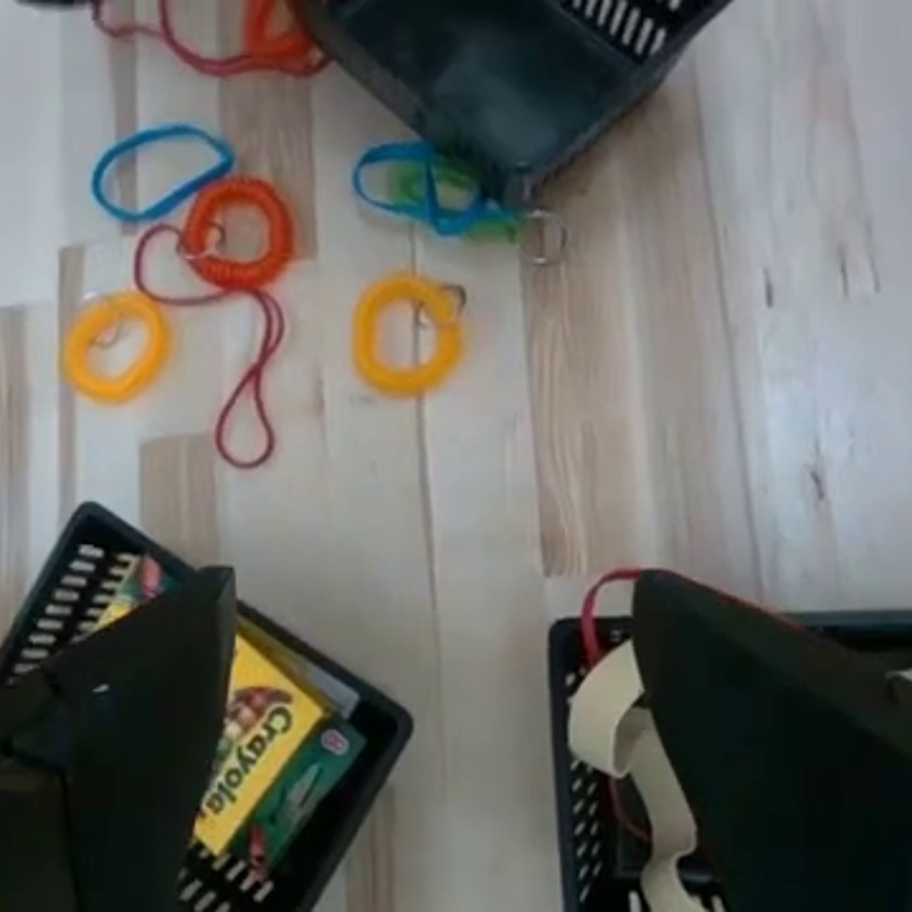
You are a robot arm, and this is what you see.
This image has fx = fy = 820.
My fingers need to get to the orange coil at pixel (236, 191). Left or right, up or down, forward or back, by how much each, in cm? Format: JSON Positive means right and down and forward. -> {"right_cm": -6.7, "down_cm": -3.9, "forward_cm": 30.0}
